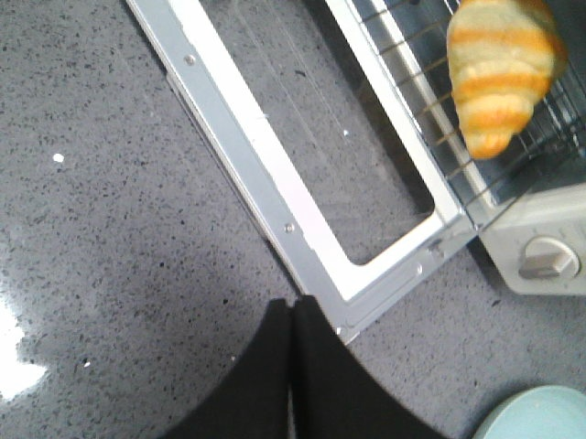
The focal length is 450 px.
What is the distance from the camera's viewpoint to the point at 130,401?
260mm

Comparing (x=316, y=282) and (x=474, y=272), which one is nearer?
(x=316, y=282)

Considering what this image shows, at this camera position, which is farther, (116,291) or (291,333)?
(116,291)

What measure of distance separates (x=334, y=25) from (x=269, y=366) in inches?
13.59

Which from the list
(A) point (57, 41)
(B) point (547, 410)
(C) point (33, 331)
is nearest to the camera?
(C) point (33, 331)

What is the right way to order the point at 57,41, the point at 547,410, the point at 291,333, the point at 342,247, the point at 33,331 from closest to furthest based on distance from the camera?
1. the point at 291,333
2. the point at 33,331
3. the point at 57,41
4. the point at 342,247
5. the point at 547,410

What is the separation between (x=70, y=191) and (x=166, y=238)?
0.061 meters

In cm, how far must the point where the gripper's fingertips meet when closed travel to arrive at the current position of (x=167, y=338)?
18.2

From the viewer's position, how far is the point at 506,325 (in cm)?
40.1

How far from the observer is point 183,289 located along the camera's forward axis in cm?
28.3

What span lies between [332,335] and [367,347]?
0.259m

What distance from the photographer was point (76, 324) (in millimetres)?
255

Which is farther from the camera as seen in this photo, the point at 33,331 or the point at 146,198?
the point at 146,198

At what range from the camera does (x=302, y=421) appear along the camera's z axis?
0.302 feet

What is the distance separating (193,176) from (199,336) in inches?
4.05

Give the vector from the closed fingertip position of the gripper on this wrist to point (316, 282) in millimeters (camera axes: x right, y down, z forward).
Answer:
(12, 15, 171)

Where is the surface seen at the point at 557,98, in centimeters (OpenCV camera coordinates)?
(24.2, -10.4, 42.0)

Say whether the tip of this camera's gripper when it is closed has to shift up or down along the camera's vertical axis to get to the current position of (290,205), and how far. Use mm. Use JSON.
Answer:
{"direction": "up", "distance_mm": 35}

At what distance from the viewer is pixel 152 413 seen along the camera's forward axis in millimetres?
264

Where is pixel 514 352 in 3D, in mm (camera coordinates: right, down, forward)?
(192, 126, 399)

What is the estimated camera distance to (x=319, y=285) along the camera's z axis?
0.948 feet

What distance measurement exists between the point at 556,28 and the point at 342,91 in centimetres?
15.0

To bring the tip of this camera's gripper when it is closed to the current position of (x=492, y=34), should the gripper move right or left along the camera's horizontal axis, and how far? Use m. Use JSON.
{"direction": "right", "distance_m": 0.119}

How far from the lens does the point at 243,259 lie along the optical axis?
304 mm

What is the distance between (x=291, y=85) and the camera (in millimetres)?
344

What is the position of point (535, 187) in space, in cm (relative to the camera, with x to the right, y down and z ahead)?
(17.9, -1.7, 33.9)

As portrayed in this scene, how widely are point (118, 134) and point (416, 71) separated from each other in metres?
0.222
